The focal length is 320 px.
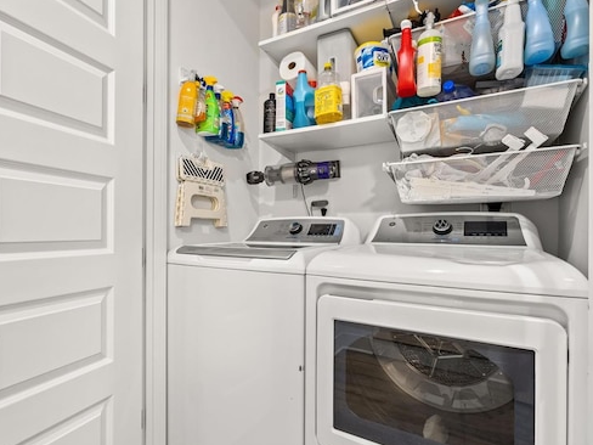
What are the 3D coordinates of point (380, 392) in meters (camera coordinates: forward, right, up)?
(0.89, 0.24, -0.48)

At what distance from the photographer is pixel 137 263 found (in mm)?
1232

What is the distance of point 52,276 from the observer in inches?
37.6

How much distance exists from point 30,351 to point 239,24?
1909 millimetres

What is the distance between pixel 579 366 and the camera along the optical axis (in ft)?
2.23

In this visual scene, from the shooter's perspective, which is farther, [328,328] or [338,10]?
[338,10]

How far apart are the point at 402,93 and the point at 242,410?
1320 mm

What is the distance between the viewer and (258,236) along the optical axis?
5.51 ft

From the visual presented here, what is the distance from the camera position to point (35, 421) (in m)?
0.91

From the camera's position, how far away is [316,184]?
188 cm

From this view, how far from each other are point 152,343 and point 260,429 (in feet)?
1.86

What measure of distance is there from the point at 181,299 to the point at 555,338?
1.17 meters

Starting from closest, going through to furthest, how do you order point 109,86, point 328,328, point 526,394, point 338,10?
point 526,394, point 328,328, point 109,86, point 338,10

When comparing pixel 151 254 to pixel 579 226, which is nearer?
pixel 579 226

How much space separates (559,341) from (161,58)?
164cm

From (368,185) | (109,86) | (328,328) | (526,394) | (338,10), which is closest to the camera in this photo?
(526,394)

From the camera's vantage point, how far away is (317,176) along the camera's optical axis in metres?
1.77

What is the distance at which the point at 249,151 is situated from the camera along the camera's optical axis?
1920 millimetres

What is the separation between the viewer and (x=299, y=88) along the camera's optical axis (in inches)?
65.1

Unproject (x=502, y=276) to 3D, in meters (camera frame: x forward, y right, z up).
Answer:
(0.74, 0.47, -0.13)

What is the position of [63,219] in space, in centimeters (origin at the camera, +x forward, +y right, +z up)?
(100, -75, 1)

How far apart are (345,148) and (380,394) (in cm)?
129

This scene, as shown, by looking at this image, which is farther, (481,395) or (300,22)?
(300,22)
